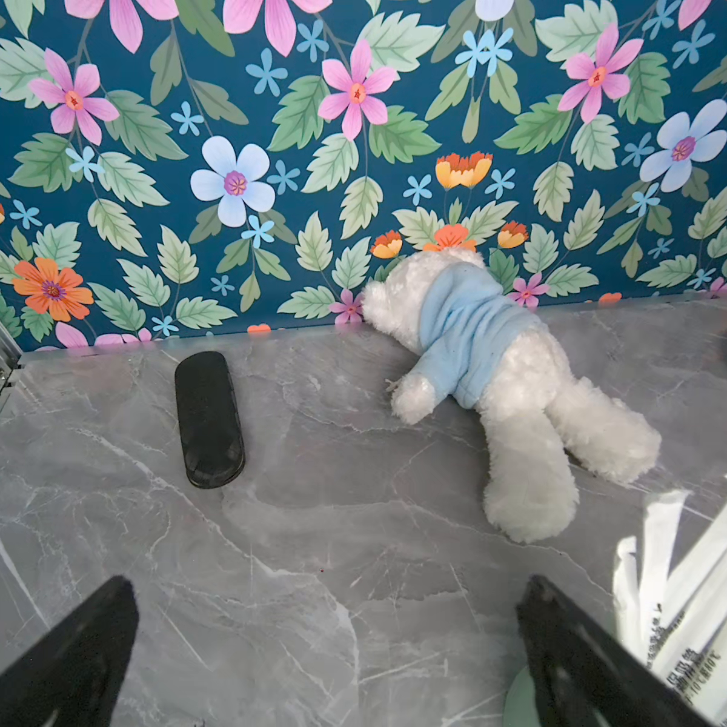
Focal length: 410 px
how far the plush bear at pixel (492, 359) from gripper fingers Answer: approximately 320 millimeters
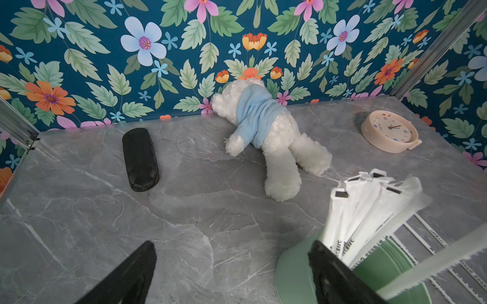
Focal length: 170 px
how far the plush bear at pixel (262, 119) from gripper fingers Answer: approximately 300 millimeters
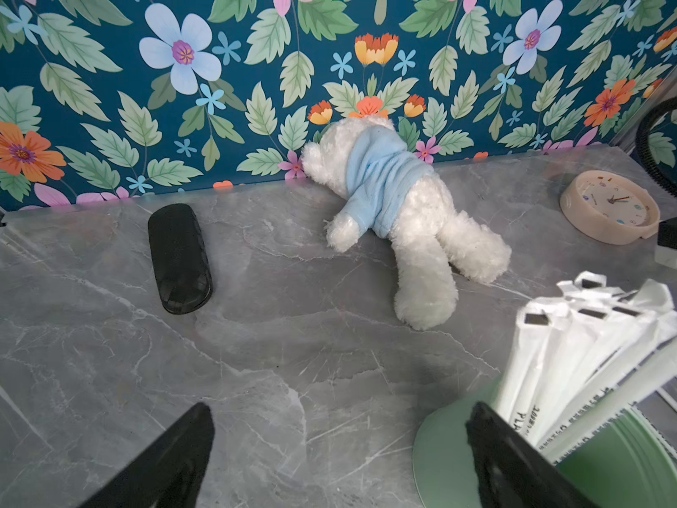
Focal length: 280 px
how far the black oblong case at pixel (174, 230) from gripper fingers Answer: approximately 374 millimeters
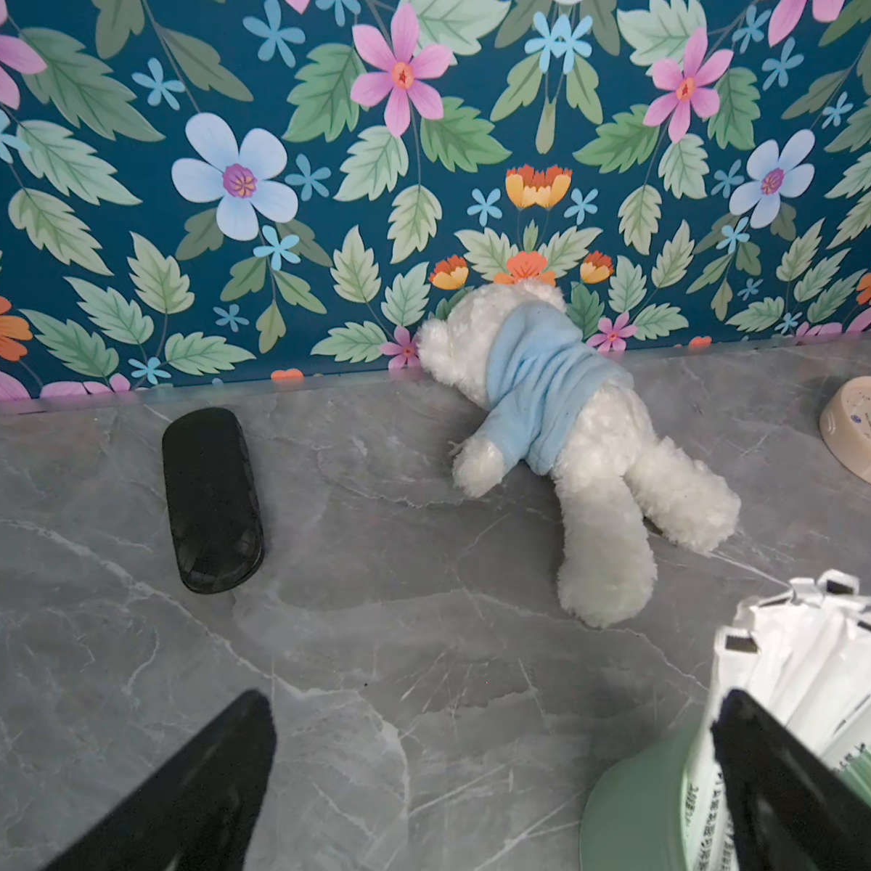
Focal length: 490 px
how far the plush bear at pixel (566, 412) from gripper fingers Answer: approximately 302 millimeters
